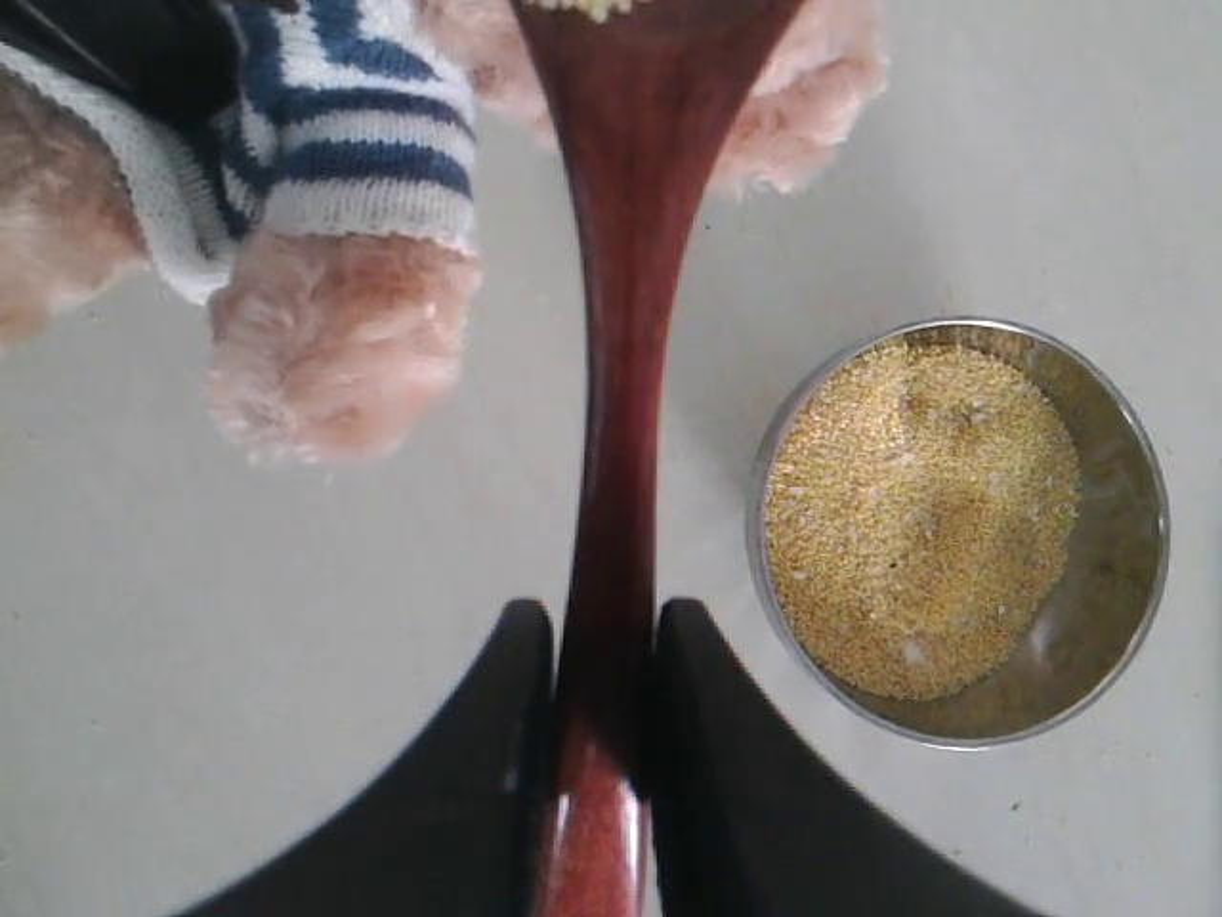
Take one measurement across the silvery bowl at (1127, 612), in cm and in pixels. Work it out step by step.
Real size ≈ 13.9 cm
Edge pixels: (763, 604), (1158, 462)
Size in pixels = √((1158 - 763)² + (604 - 462)²) = 420 px
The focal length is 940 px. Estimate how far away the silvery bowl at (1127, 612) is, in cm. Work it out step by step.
Distance = focal length × real size / size in pixels = 940 × 13.9 / 420 = 31.1 cm
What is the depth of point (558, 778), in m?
0.104
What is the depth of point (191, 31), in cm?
19.1
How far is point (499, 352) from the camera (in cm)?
35.3
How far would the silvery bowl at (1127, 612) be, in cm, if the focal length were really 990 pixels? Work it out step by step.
Distance = focal length × real size / size in pixels = 990 × 13.9 / 420 = 32.8 cm
